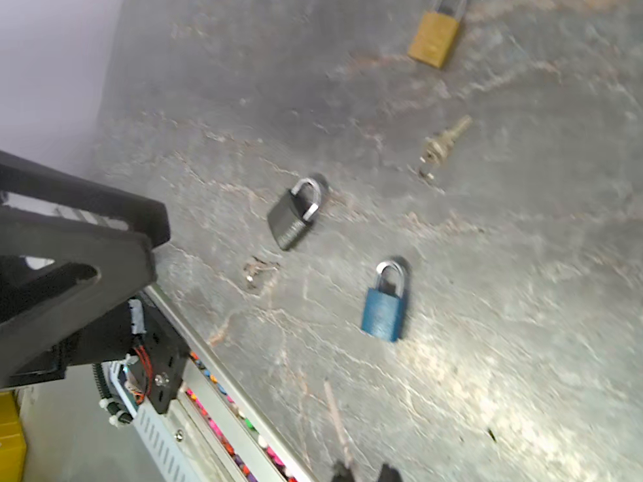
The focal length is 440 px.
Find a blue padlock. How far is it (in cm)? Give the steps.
Position in the image: (386, 304)
Endpoints: (379, 337), (394, 261)
Span in pixels = √((394 - 379)² + (337 - 261)²) = 77 px
Real span ≈ 4.3 cm
Depth = focal length × real span / span in pixels = 440 × 4.3 / 77 = 24.6 cm
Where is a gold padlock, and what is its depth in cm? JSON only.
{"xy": [439, 26], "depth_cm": 24.1}
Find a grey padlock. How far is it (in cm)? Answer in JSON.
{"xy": [291, 220], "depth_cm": 30.6}
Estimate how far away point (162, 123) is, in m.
0.465
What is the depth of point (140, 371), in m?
0.438
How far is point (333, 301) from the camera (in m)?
0.292
